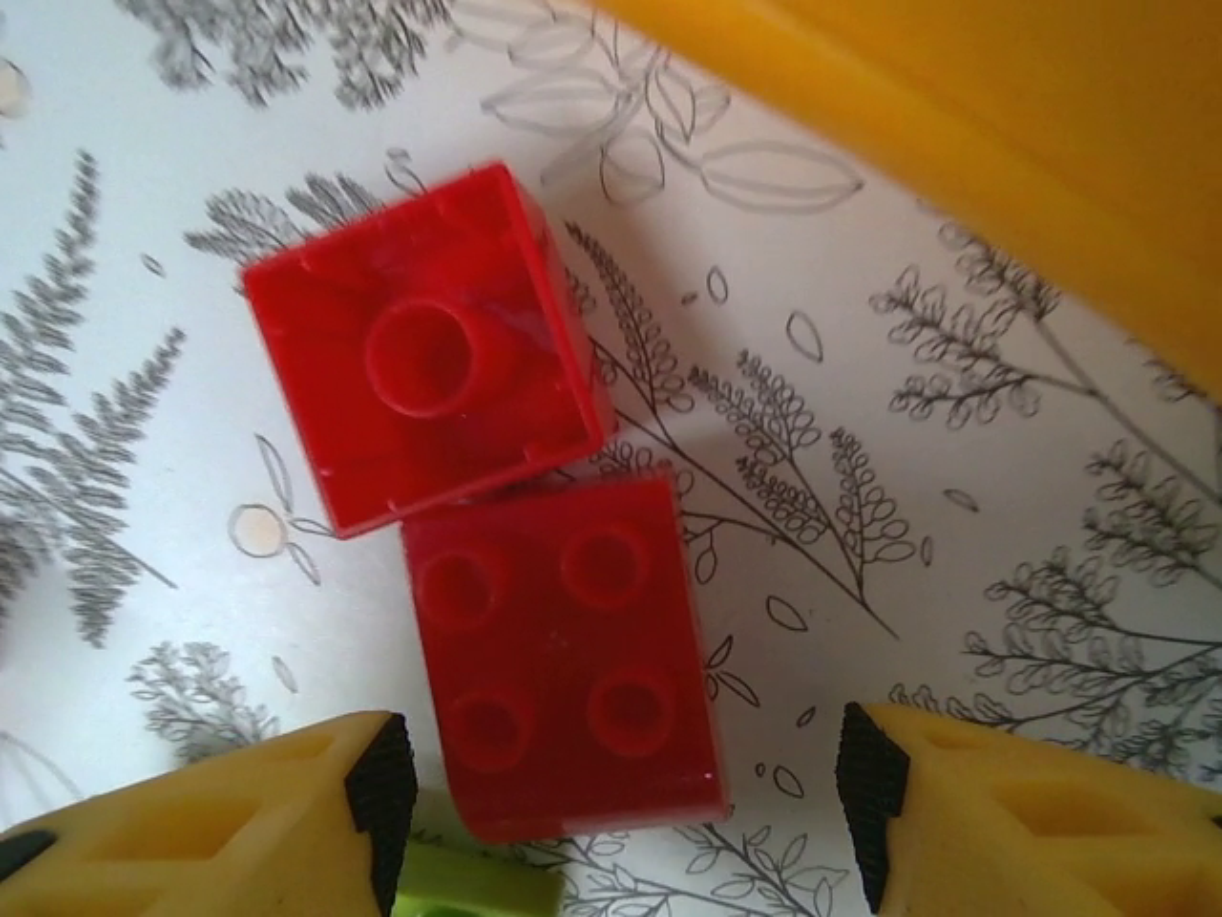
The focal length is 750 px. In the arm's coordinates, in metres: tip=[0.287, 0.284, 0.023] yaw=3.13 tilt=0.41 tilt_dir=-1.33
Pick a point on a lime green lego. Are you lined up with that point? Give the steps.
Lime green lego: pixel (478, 883)
Going straight down, the gripper lands at: (626, 742)
Error right in the picture: about -0.021 m
Error up in the picture: about -0.022 m
Picture right, in the arm's axes = (cos(yaw), sin(yaw)) = (cos(3.13), sin(3.13)) = (-1.000, 0.012)
Picture up, in the arm's axes = (-sin(yaw), cos(yaw)) = (-0.012, -1.000)
Move = error right * picture right + error up * picture up = -0.021 * (-1.000, 0.012) + (-0.022) * (-0.012, -1.000) = (0.021, 0.022) m
Goal = tip + move = (0.287, 0.284) + (0.021, 0.022) = (0.308, 0.306) m
Distance to move = sqrt(0.021^2 + 0.022^2) = 0.030 m
Lined up (within 0.02 m)? 0.030 >= 0.02, so no
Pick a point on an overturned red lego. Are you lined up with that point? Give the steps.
Overturned red lego: pixel (422, 373)
Going straight down, the gripper lands at: (626, 742)
Error right in the picture: about -0.021 m
Error up in the picture: about 0.046 m
Picture right, in the arm's axes = (cos(yaw), sin(yaw)) = (cos(3.13), sin(3.13)) = (-1.000, 0.012)
Picture up, in the arm's axes = (-sin(yaw), cos(yaw)) = (-0.012, -1.000)
Move = error right * picture right + error up * picture up = -0.021 * (-1.000, 0.012) + 0.046 * (-0.012, -1.000) = (0.020, -0.046) m
Goal = tip + move = (0.287, 0.284) + (0.020, -0.046) = (0.307, 0.238) m
Distance to move = sqrt(0.020^2 + (-0.046)^2) = 0.050 m
Lined up (within 0.02 m)? 0.050 >= 0.02, so no
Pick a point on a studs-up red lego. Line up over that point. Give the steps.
Studs-up red lego: pixel (564, 660)
Going straight down, the gripper lands at: (626, 742)
Error right in the picture: about -0.005 m
Error up in the picture: about 0.014 m
Picture right, in the arm's axes = (cos(yaw), sin(yaw)) = (cos(3.13), sin(3.13)) = (-1.000, 0.012)
Picture up, in the arm's axes = (-sin(yaw), cos(yaw)) = (-0.012, -1.000)
Move = error right * picture right + error up * picture up = -0.005 * (-1.000, 0.012) + 0.014 * (-0.012, -1.000) = (0.005, -0.014) m
Goal = tip + move = (0.287, 0.284) + (0.005, -0.014) = (0.292, 0.270) m
Distance to move = sqrt(0.005^2 + (-0.014)^2) = 0.015 m
Already lined up (within 0.02 m)? 0.015 < 0.02, so yes
